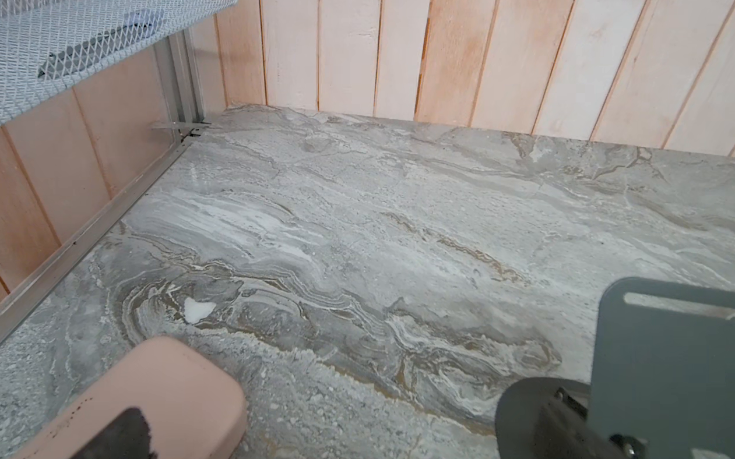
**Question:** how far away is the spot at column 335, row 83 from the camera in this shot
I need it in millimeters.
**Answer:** ~464 mm

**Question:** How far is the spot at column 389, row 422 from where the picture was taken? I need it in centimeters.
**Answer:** ~21.4 cm

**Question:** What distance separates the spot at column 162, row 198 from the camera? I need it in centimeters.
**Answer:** ~33.5 cm

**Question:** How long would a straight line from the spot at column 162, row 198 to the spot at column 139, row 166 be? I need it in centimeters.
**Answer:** ~13.7 cm

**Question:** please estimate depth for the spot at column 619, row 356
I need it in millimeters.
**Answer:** ~152 mm

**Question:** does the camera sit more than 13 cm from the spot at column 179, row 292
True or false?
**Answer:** true

